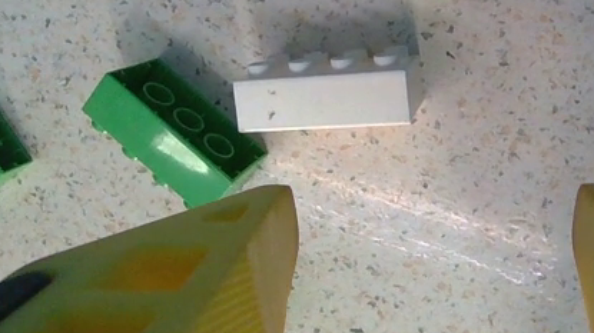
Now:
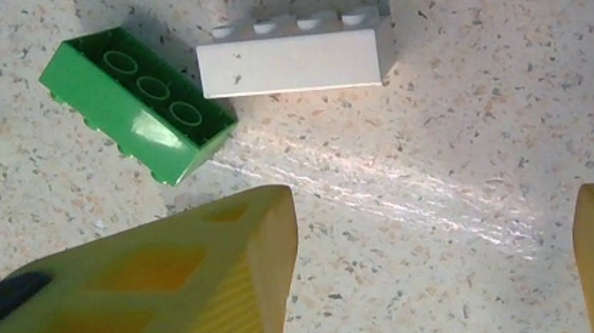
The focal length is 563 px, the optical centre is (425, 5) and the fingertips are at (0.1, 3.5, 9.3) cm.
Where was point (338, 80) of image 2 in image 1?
[368, 119]
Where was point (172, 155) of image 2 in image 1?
[204, 185]
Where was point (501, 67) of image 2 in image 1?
[526, 109]
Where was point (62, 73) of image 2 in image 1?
[103, 103]
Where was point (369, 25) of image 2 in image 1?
[401, 65]
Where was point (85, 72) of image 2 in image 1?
[125, 102]
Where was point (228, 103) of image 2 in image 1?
[259, 136]
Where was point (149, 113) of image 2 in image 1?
[184, 144]
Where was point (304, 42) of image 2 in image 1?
[336, 80]
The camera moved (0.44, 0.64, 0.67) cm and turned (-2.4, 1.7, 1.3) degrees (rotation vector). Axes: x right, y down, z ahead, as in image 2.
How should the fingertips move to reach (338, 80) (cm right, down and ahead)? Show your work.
Same point in image 1: (368, 119)
Lens distortion: small
Without the rotation = (368, 119) rotated by (2.4, -1.7, -1.3) degrees = (354, 96)
Disparity in x = 354 - 338 = 16 px
Pixels from centre = 354 - 425 = -71 px
Depth = (focal length * move right - pixels from centre * move ahead) / disparity = (563 * 0.44 - (-71) * 0.67) / 16 = (247.72 - (-47.57)) / 16 = 295.29 / 16 = 18.5 cm
Right of the camera = (x - centre x) * depth / focal length = (338 - 425) * 18.5 / 563 = -2.9 cm
Down from the camera = (y - centre y) * depth / focal length = (80 - 5) * 18.5 / 563 = 2.5 cm
From the fingertips = (right, down, depth) - fingertips = (-2.9, 2.5, 18.5) - (0.1, 3.5, 9.3) = (-3.0, -1.0, 9.2) cm
Is that point where the fingertips would close? no
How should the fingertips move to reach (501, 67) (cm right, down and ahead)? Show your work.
Same point in image 1: (526, 109)
Lens distortion: small
Without the rotation = (526, 109) rotated by (2.4, -1.7, -1.3) degrees = (510, 82)
Disparity in y = 82 - 67 = 15 px
Pixels from centre = 82 - 5 = 77 px
Depth = (focal length * move down - pixels from centre * move ahead) / disparity = (563 * 0.64 - 77 * 0.67) / 15 = (360.32 - 51.59) / 15 = 308.73 / 15 = 20.6 cm
Right of the camera = (x - centre x) * depth / focal length = (501 - 425) * 20.6 / 563 = 2.8 cm
Down from the camera = (y - centre y) * depth / focal length = (67 - 5) * 20.6 / 563 = 2.3 cm
From the fingertips = (right, down, depth) - fingertips = (2.8, 2.3, 20.6) - (0.1, 3.5, 9.3) = (2.7, -1.2, 11.3) cm
Is that point where the fingertips would close? no
